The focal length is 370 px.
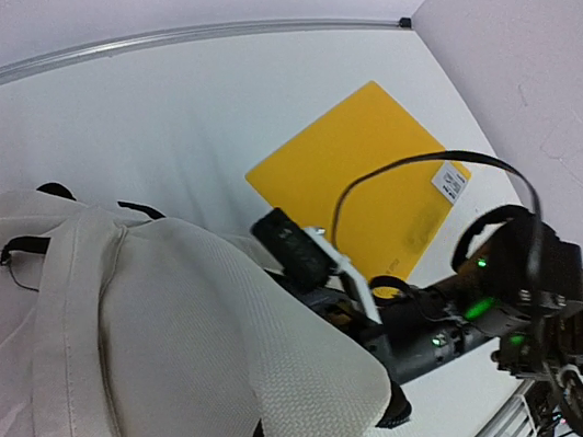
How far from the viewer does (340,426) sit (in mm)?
74

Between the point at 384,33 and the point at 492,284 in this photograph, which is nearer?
the point at 492,284

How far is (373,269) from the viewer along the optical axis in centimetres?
46.6

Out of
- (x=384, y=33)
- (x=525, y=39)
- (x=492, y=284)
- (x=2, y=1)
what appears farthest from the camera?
(x=384, y=33)

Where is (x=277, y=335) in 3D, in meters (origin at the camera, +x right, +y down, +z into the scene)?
(-0.004, 0.034, 0.104)

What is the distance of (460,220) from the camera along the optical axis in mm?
565

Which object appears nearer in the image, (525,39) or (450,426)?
(450,426)

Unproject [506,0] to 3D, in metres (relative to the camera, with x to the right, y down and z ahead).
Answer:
(0.416, -0.424, 0.556)

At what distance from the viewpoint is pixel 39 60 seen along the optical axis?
0.41 m

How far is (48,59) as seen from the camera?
41.5cm

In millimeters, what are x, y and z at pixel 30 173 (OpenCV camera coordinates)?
(-298, -52, 353)

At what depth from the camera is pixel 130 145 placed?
410 millimetres

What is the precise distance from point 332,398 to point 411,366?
15.4 cm

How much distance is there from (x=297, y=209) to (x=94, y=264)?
0.28 metres

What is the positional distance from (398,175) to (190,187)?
0.30 meters

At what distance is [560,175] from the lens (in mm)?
591

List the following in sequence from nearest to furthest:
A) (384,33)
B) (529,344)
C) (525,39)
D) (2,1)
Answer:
(529,344), (2,1), (525,39), (384,33)

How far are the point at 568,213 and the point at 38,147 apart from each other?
874 mm

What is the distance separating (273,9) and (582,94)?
0.57 m

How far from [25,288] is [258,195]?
11.01 inches

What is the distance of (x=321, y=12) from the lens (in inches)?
24.95

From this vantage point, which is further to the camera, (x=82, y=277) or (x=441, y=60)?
(x=441, y=60)

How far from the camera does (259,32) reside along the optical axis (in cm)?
56.9
